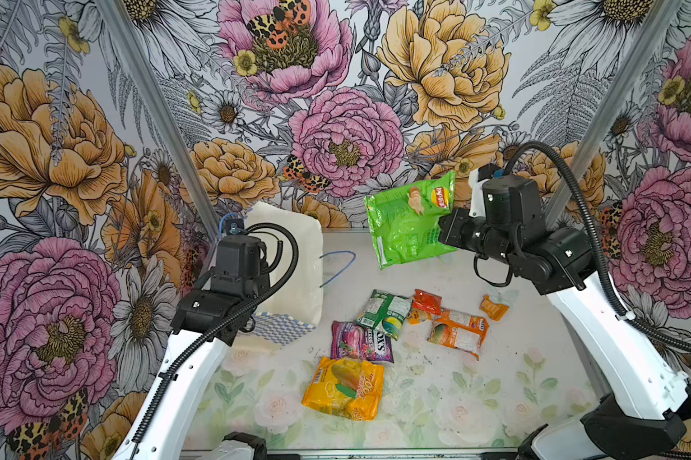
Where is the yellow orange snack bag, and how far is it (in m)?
(349, 388), 0.814 m
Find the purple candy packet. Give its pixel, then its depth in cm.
(349, 340), 92.4 cm
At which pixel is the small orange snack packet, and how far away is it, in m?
(496, 311), 1.012 m
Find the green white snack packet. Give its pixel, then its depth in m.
(383, 311), 0.974 m
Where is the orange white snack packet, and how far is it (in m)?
(456, 329), 0.940 m
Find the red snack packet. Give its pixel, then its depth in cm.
(424, 301), 100.6 cm
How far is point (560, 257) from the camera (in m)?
0.417
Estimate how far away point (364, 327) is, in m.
0.945
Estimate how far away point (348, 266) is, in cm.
72.3
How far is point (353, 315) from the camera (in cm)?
100.8
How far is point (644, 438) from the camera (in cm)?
40.8
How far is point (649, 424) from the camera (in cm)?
40.0
